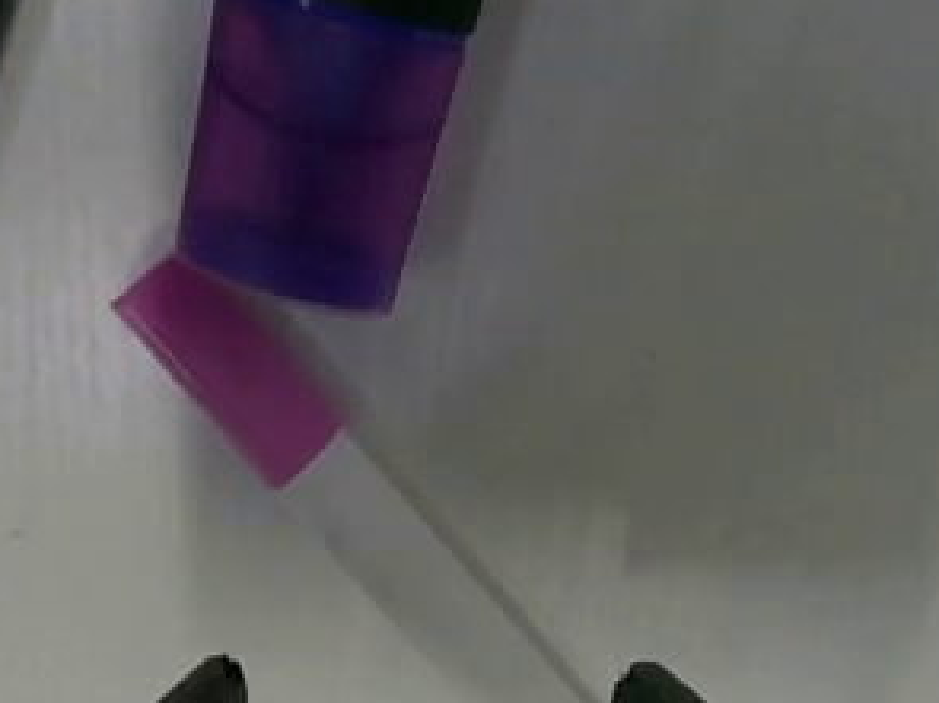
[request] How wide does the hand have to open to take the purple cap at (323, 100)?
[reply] 25 millimetres
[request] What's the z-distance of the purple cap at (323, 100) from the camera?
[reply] 127 millimetres
